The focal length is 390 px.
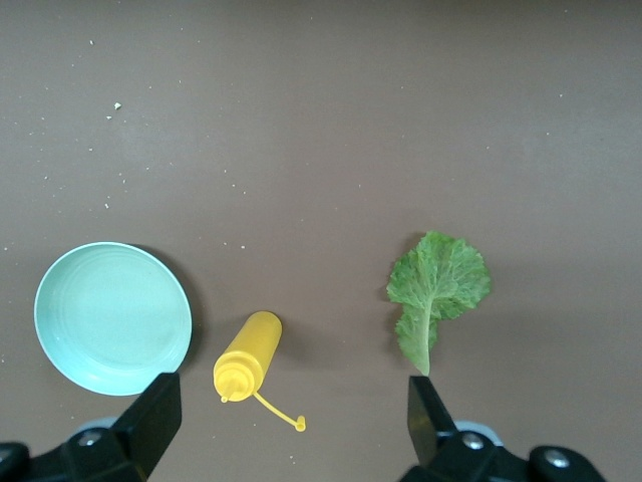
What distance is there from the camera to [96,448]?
3.97 inches

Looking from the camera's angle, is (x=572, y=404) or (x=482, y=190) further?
(x=572, y=404)

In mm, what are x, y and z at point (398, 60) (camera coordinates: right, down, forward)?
(88, -214, 455)

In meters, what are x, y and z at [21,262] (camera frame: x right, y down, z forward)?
(-0.392, 0.026, 0.499)

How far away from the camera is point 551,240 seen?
0.480 m

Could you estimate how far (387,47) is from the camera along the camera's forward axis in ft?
1.486

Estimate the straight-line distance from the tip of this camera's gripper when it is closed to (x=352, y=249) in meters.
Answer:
0.331

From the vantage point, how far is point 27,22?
1.503 ft

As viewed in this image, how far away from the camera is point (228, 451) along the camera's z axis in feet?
1.735

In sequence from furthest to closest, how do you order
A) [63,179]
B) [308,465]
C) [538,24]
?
[308,465] > [63,179] > [538,24]

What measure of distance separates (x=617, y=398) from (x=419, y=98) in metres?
0.466

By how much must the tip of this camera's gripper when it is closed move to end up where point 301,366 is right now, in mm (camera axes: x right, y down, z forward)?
(-18, 102, 346)

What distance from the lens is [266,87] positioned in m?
0.462

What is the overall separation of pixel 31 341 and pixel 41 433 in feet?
0.431

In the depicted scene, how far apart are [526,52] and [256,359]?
18.02 inches

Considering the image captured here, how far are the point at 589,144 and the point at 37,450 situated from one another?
0.827m

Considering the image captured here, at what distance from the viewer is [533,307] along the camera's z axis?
1.616 feet

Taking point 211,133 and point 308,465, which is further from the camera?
point 308,465

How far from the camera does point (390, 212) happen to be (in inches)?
18.90

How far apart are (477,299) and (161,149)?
43.1cm

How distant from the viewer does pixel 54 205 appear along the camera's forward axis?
487 millimetres

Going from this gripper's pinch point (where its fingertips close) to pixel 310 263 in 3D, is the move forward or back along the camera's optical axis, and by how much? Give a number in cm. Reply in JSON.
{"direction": "forward", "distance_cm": 32.7}

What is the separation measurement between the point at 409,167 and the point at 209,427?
0.433m

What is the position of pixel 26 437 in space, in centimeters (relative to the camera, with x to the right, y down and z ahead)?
(-41.0, 26.8, 53.2)

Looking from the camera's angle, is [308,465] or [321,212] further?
[308,465]

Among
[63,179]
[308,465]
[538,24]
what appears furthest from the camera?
[308,465]

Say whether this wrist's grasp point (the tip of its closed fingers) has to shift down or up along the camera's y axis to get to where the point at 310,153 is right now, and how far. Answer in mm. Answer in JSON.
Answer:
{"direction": "up", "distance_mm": 169}
